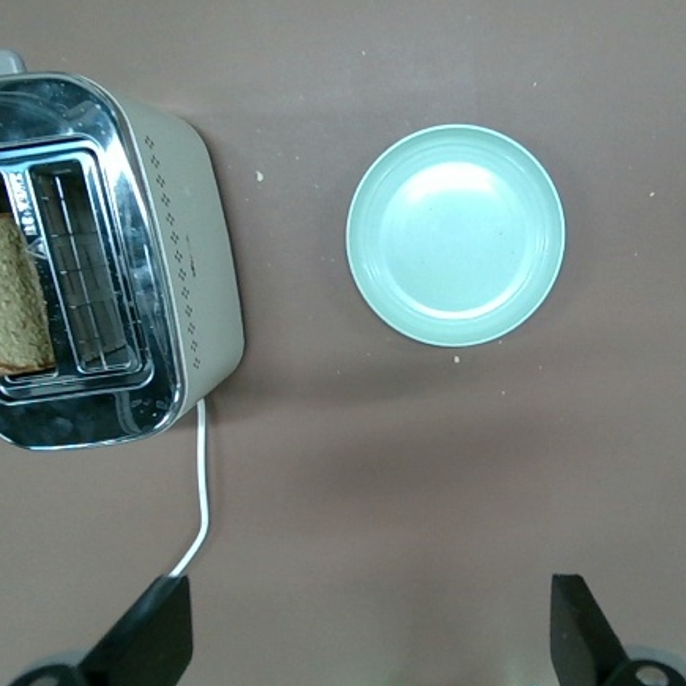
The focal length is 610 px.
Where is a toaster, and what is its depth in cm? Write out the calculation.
Position in the image: (103, 177)
Endpoints: (33, 73), (124, 440)
Span in the image = √((124 - 33)² + (440 - 73)²) = 378 px
Physical span ≈ 24.5 cm
Distance = focal length · physical span / span in the image = 610 · 24.5 / 378 = 39.5 cm
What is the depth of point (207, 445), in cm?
62.3
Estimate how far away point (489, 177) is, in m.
0.557
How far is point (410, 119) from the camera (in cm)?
55.4
